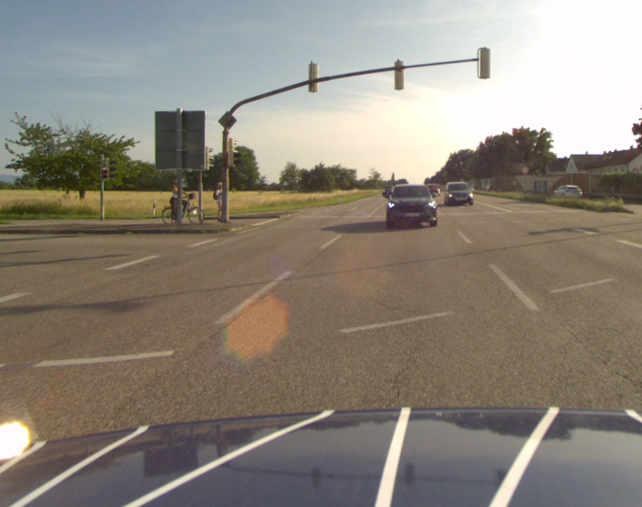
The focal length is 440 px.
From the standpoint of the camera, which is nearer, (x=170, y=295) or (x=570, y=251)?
(x=170, y=295)

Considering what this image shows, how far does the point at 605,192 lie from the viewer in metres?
41.7

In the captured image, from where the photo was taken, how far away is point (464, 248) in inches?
416

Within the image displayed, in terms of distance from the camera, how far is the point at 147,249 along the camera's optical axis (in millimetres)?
13609

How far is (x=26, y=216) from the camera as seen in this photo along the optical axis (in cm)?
2935

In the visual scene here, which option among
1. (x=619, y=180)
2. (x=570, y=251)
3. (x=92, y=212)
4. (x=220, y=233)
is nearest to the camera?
(x=570, y=251)

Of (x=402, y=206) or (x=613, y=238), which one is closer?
(x=613, y=238)

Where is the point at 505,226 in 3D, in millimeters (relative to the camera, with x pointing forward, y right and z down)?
(14953, 6744, -913)

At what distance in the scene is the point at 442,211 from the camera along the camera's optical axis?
24.9 metres

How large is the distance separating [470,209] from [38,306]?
21772 mm

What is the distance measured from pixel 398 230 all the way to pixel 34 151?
38.1 meters

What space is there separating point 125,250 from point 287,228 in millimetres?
6174

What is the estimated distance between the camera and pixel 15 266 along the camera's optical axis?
464 inches

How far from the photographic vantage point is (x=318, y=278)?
8.40m

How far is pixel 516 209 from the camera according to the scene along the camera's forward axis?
912 inches

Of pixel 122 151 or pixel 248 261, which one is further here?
pixel 122 151

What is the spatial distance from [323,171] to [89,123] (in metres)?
40.0

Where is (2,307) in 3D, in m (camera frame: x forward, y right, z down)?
(7.77, -4.56, 0.71)

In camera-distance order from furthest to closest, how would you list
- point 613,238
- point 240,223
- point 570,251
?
1. point 240,223
2. point 613,238
3. point 570,251

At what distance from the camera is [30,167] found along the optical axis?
41434mm

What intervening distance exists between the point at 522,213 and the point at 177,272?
16.9m

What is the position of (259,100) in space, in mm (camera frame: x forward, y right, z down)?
(17305, -2268, -6037)

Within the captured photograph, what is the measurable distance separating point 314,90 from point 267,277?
1072 centimetres
